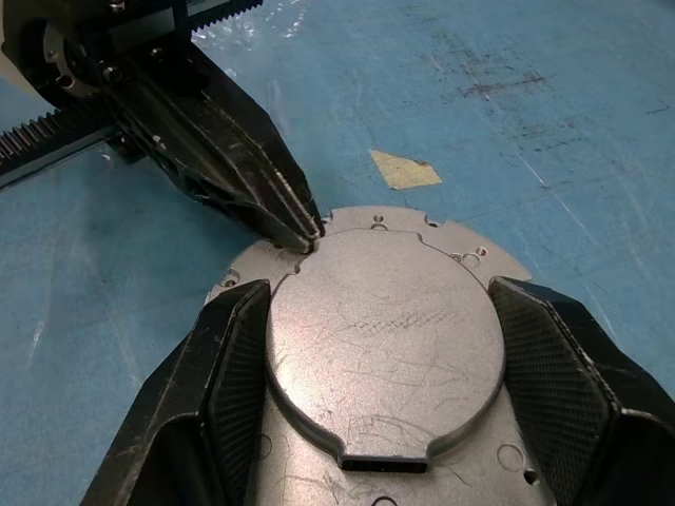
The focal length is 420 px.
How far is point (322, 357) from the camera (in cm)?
8.9
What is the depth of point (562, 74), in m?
0.249
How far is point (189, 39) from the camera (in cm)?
12.7
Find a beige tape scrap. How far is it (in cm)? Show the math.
Location: (406, 170)
Edge pixels: (378, 168), (441, 183)
Size in the image = sqrt((441 - 378)^2 + (183 - 168)^2) = 65 px
Real size ≈ 3.0 cm
Distance from the camera = focal length * real size / size in the image = 420 * 3.0 / 65 = 19.4 cm
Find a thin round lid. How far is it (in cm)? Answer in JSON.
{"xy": [385, 337], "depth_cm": 9.2}
